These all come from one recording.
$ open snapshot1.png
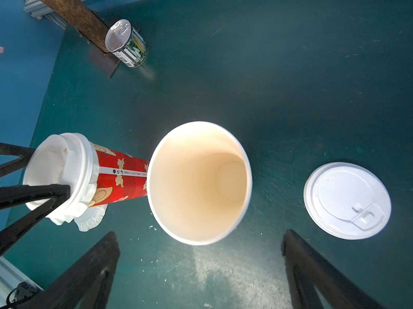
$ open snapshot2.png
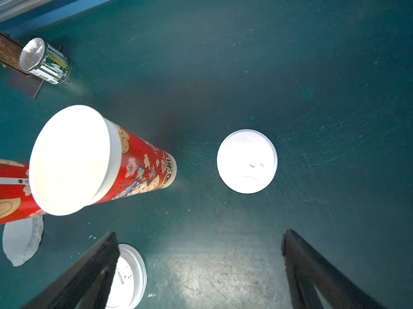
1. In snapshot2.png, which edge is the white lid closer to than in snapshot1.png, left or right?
Left.
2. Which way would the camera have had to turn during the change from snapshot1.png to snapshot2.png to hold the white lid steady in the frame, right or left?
Left.
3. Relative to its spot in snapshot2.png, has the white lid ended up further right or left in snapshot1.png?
Right.
